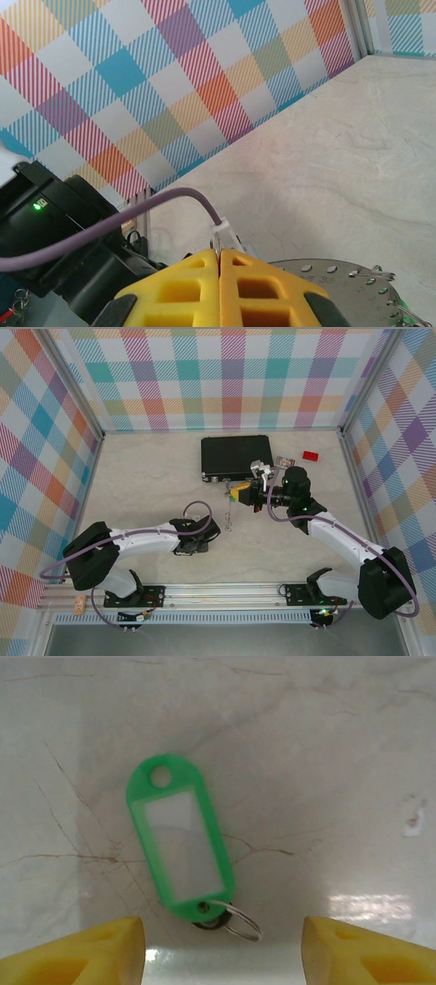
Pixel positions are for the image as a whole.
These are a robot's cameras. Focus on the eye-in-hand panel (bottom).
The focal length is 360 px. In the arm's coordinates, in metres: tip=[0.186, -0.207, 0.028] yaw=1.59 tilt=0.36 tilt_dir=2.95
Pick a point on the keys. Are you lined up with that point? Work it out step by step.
Keys: at (180, 847)
Spot straight below the gripper: (219, 918)
Offset right in the picture ≈ -0.011 m
Offset up in the picture ≈ 0.021 m
Picture right, in the arm's axes = (cos(yaw), sin(yaw)) = (cos(1.59), sin(1.59)) = (-0.019, 1.000)
Picture up, in the arm's axes = (-sin(yaw), cos(yaw)) = (-1.000, -0.019)
Move = offset right · picture right + offset up · picture up = -0.011 · (-0.019, 1.000) + 0.021 · (-1.000, -0.019) = (-0.021, -0.011) m
Goal = tip + move = (0.186, -0.207) + (-0.021, -0.011) = (0.165, -0.218) m
Length of the move = √((-0.021)² + (-0.011)²) = 0.024 m
Lined up (within 0.02 m)? 0.024 ≥ 0.02, so no
